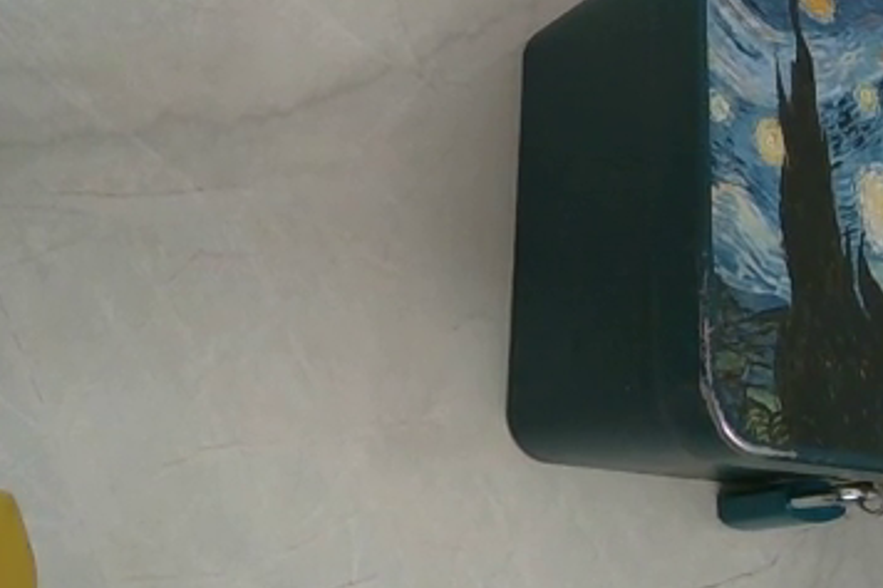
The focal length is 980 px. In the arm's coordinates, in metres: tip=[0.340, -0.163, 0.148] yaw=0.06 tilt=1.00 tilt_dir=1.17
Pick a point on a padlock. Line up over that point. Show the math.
Padlock: at (785, 507)
Spot straight below the gripper: (139, 567)
Gap right in the image ≈ 0.156 m
Gap up in the image ≈ 0.016 m
Image right, in the arm's axes = (cos(yaw), sin(yaw)) = (cos(0.06), sin(0.06)) = (0.998, 0.060)
Image up, in the arm's axes = (-sin(yaw), cos(yaw)) = (-0.060, 0.998)
Move = gap right · image right + gap up · image up = 0.156 · (0.998, 0.060) + 0.016 · (-0.060, 0.998) = (0.155, 0.025) m
Goal = tip + move = (0.340, -0.163) + (0.155, 0.025) = (0.495, -0.138) m
Length of the move = √(0.155² + 0.025²) = 0.157 m
Lined up already (within 0.02 m)? 0.157 ≥ 0.02, so no
